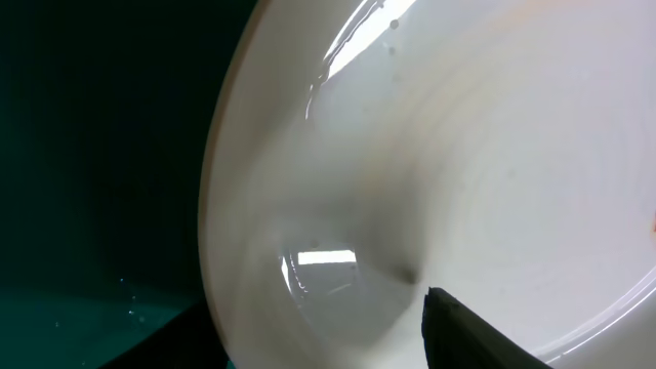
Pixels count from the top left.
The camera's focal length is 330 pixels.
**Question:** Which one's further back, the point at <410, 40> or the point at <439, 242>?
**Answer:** The point at <439, 242>.

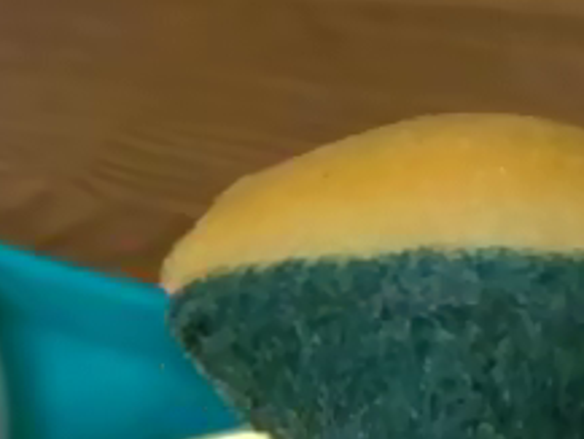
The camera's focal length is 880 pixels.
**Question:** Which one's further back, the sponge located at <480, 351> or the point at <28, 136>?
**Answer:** The point at <28, 136>.

